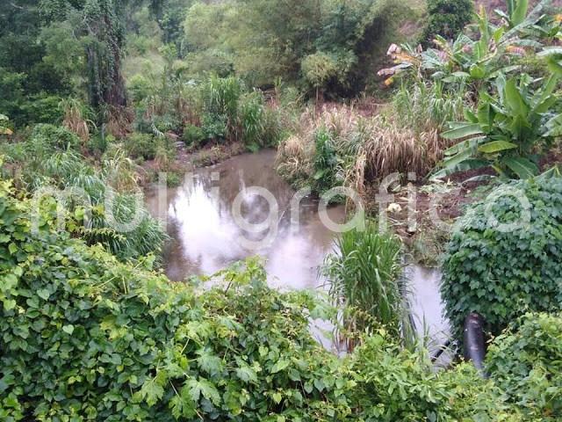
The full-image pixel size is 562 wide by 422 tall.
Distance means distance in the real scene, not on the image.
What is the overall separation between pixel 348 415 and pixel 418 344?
4.25ft

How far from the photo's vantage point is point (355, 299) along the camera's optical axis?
4.72m

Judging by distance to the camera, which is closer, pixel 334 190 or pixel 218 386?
pixel 218 386

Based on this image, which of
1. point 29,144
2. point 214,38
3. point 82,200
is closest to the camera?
point 82,200

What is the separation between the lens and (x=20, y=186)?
6.42 meters

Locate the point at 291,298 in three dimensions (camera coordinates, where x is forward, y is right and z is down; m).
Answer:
(2.86, 0.06, 0.49)

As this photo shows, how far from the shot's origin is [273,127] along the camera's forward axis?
11.2m

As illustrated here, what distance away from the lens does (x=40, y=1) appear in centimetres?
1039

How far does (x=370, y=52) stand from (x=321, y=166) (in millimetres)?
6234

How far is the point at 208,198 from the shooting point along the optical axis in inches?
347

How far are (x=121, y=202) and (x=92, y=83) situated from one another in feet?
18.2

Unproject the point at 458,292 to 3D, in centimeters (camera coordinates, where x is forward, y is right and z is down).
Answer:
(422, 146, 67)

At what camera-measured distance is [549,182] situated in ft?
13.9

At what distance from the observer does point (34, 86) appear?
10.6m

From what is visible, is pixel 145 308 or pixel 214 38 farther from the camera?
pixel 214 38

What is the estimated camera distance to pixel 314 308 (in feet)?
9.14

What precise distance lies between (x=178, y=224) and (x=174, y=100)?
195 inches

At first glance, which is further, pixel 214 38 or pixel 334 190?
pixel 214 38

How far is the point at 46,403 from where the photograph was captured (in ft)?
8.12

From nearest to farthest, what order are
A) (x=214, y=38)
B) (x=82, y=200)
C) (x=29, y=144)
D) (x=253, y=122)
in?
(x=82, y=200)
(x=29, y=144)
(x=253, y=122)
(x=214, y=38)

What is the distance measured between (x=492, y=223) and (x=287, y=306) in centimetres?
213

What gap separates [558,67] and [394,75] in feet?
18.1

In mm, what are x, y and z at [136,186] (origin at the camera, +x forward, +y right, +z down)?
(7840, -2204, -368)
